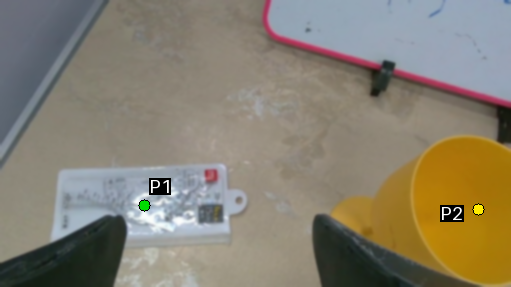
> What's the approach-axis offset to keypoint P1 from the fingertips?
118 millimeters
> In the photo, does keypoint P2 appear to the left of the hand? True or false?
False
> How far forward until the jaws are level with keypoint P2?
52 millimeters
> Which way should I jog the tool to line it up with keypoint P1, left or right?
Left
